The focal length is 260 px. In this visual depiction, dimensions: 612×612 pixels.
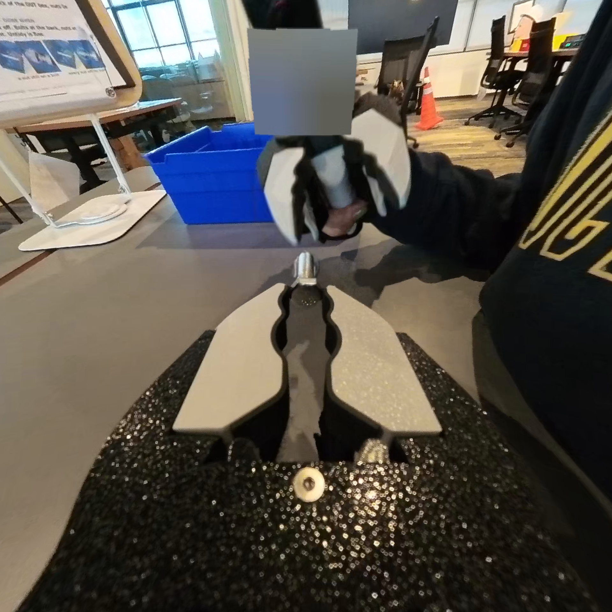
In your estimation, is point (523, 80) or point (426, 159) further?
point (523, 80)

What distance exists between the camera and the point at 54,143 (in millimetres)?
2308

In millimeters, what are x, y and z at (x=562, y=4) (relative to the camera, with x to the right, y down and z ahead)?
(3910, -4594, 3910)

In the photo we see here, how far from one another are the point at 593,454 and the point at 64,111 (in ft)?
2.131

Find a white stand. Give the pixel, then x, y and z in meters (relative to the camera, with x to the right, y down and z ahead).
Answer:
(92,218), at (-0.368, -0.151, 0.444)

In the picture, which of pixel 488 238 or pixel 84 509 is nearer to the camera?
pixel 84 509

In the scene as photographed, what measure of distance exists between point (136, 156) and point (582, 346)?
4.009m

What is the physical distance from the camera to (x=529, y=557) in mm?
44

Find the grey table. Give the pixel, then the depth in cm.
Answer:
(132,331), 24.6 cm

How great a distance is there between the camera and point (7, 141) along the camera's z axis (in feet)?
9.639

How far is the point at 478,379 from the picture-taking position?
0.590 ft

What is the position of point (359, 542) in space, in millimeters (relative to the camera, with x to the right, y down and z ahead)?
(9, 39, 43)

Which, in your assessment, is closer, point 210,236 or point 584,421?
point 584,421

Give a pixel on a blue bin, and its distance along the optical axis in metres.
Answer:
(215, 185), 0.357 metres

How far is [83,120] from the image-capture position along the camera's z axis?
180.6cm

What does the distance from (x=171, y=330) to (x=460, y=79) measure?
7.038 metres

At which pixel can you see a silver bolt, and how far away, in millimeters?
(306, 269), 144 millimeters

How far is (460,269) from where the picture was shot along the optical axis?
27.1 centimetres

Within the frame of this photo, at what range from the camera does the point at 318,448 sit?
15.7 centimetres

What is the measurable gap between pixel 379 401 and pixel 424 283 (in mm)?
220

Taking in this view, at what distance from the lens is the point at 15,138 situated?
299.9cm
